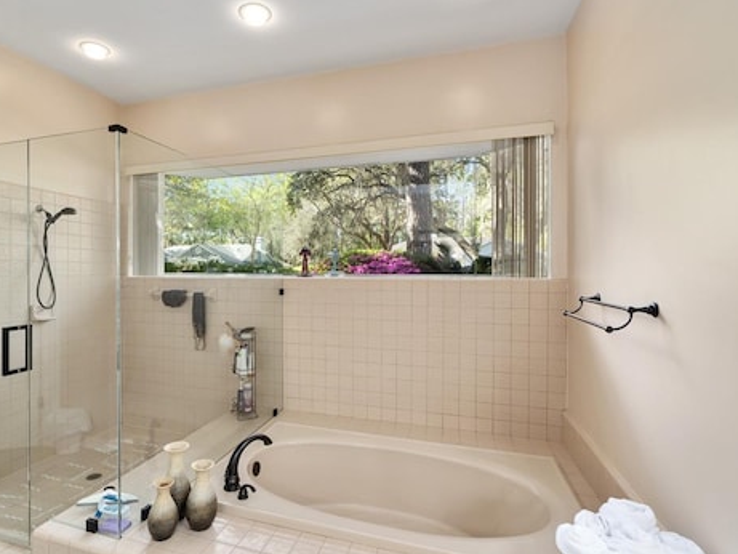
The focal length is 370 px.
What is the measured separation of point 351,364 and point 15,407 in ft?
6.20

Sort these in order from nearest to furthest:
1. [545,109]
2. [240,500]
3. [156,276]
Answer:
[240,500] < [156,276] < [545,109]

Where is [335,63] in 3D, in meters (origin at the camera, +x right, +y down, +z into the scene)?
(-0.23, -1.34, 2.30)

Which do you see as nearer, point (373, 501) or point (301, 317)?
point (373, 501)

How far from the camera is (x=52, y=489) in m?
1.68

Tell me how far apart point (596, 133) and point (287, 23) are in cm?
161

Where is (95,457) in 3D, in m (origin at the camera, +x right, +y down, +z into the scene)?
(-1.49, 0.97, 1.85)

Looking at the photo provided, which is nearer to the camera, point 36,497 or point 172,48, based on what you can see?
point 36,497

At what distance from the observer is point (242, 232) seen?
251cm

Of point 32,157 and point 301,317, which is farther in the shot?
point 301,317

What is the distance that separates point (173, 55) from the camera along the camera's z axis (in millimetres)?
2102

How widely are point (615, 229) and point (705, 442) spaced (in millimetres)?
820

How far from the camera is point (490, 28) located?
207 centimetres

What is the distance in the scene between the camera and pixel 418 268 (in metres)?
2.49

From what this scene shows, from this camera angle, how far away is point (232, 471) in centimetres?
165

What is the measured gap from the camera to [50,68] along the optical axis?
215 centimetres

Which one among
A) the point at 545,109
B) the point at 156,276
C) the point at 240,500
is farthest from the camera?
the point at 545,109

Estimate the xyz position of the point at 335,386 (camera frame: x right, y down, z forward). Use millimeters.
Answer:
(-247, 718, 2441)

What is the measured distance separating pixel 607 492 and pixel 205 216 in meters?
2.43

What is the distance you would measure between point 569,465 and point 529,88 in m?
2.01

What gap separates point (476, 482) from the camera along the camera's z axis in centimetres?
198

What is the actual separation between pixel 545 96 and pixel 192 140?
2.31 meters

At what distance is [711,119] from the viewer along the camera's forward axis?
3.46 feet
